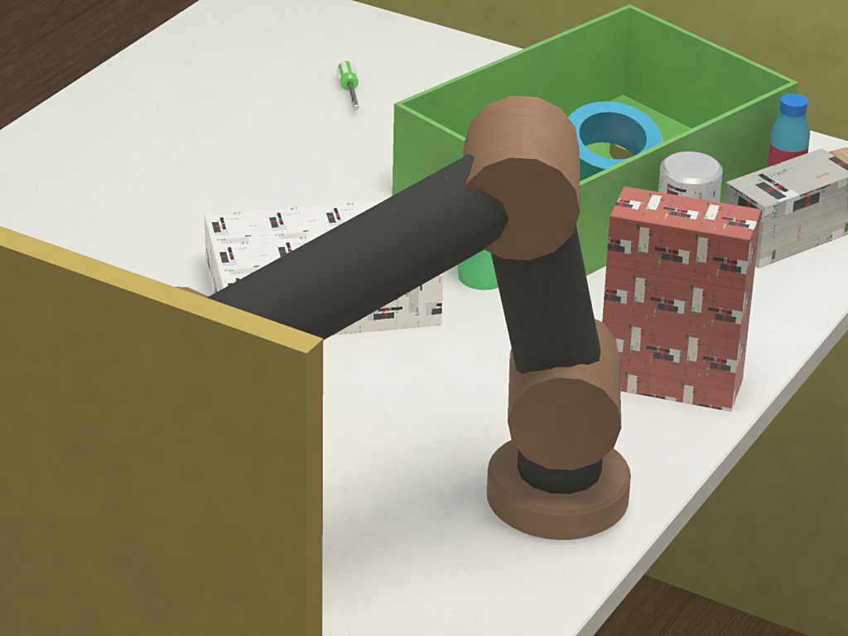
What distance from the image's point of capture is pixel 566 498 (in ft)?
7.888

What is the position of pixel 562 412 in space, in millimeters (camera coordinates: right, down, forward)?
(125, 85, 2339)

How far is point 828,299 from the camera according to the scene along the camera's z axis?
276.9 cm

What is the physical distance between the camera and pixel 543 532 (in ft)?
7.875

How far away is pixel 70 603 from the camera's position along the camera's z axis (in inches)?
74.64

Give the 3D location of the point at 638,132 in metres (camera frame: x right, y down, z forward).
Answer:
(0.241, -0.208, 2.914)

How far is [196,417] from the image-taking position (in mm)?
1733

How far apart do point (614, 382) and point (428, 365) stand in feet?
1.086

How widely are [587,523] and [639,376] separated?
0.247 metres

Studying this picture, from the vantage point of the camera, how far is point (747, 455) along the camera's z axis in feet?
11.811

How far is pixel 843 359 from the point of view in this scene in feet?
11.287

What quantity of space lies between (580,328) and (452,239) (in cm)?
18.0

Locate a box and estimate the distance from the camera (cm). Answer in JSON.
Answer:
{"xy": [795, 204], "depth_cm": 280.2}

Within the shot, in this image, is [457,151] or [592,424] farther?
[457,151]

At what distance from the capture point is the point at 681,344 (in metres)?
2.563

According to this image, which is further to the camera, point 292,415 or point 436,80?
point 436,80

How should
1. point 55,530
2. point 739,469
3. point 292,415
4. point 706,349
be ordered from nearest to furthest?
1. point 292,415
2. point 55,530
3. point 706,349
4. point 739,469

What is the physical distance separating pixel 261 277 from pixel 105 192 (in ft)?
2.616
